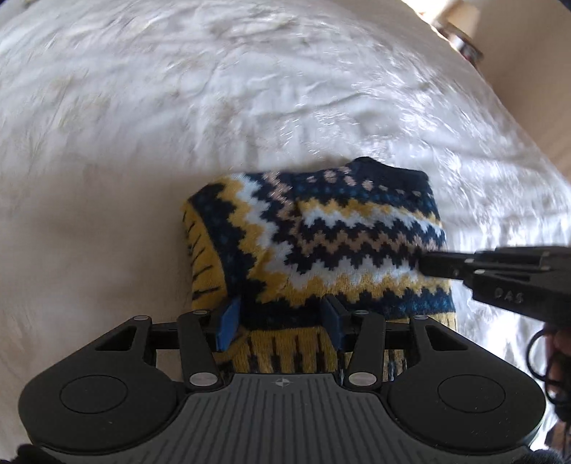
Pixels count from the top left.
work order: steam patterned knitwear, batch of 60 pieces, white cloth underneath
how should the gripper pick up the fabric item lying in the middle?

pinch it gently, don't snag or stretch it

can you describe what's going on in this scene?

a dark navy knitted-looking piece with tan and cream zigzag bands is lying on a rumpled white cloth. black gripper fingers reach in from the bottom, and another black gripper comes in from the right, close to the piece's edge.

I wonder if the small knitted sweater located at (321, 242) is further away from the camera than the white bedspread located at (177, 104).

no

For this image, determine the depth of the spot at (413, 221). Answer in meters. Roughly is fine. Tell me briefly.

It's 0.20 meters away.

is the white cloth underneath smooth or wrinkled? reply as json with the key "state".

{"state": "wrinkled"}

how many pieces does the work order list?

60 pieces

